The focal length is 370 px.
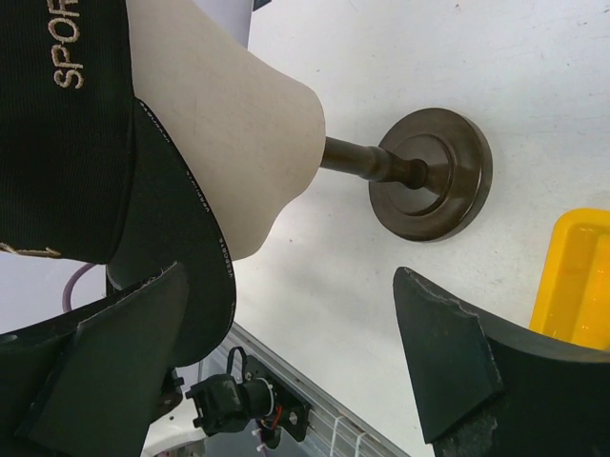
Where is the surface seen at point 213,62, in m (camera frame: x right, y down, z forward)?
(-0.050, -0.095, 0.204)

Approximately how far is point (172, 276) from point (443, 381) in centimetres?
9.4

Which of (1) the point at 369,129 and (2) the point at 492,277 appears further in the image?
(1) the point at 369,129

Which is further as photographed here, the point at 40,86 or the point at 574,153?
the point at 574,153

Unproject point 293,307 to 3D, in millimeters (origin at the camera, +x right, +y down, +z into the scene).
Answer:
(-21, 128, 647)

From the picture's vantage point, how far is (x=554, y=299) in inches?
11.42

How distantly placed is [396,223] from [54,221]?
0.356 m

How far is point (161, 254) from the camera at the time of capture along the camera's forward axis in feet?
0.676

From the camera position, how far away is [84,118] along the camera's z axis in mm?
164

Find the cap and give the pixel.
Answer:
(86, 123)

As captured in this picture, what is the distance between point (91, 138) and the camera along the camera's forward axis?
6.63 inches

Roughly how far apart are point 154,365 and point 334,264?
0.461 m

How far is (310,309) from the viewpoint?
1.998ft

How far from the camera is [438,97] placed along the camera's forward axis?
1.439 feet

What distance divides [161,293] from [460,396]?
3.68 inches

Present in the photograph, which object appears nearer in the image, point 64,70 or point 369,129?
point 64,70

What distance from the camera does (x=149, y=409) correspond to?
114 mm

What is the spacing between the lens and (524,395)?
2.45 inches
